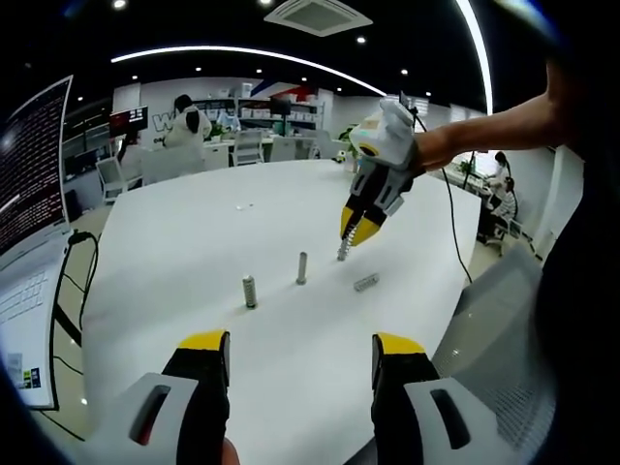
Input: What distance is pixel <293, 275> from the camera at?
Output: It's roughly 353 mm from the lens.
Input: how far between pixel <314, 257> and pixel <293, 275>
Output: Looks like 72 mm.
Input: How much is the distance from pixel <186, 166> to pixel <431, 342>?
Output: Just about 1443 mm.
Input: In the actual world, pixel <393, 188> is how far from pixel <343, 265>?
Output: About 188 mm.
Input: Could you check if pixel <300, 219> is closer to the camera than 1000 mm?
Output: Yes.
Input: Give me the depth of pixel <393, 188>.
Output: It's 246 mm away.
